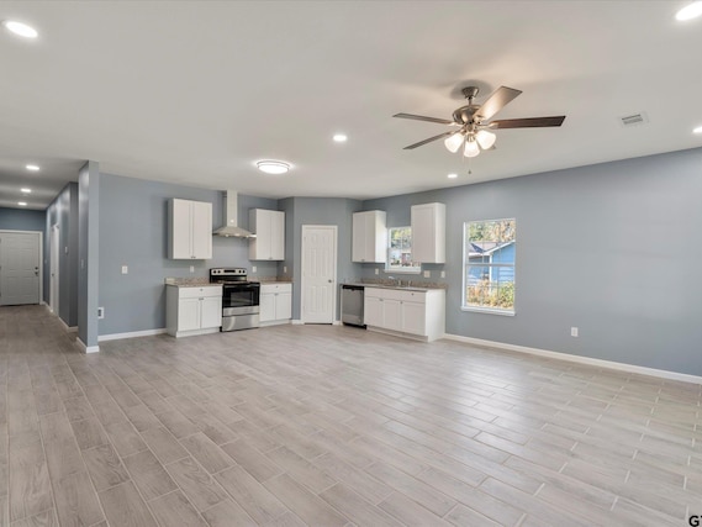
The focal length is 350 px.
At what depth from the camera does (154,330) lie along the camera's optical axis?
628 centimetres

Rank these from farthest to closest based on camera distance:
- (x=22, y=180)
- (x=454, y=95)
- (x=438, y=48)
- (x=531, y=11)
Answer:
(x=22, y=180)
(x=454, y=95)
(x=438, y=48)
(x=531, y=11)

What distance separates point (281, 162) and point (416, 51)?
2873mm

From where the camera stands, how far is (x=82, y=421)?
2988 mm

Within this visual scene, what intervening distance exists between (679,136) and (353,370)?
4.36 metres

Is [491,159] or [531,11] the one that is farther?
[491,159]

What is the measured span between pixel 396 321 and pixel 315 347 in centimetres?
168

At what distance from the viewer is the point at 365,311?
695cm

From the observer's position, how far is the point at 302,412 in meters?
3.18

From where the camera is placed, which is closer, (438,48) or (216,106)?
(438,48)

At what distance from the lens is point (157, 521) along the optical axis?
6.13ft

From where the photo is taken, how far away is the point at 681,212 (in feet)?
13.4

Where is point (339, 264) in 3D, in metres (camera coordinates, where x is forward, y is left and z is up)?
(7.52, 0.23, -0.03)

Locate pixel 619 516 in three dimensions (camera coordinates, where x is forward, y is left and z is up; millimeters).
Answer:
(1911, -1473, -1385)

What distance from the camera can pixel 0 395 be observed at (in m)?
3.52

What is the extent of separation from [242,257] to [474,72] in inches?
238

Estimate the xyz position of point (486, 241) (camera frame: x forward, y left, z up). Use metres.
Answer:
(5.87, -2.27, 0.37)

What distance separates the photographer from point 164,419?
3042 mm

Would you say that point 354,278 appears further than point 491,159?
Yes

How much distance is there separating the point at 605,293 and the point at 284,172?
4.67 meters

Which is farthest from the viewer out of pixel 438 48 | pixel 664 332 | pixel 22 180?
pixel 22 180

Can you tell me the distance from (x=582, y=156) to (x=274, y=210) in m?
5.81

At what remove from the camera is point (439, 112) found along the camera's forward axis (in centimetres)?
311
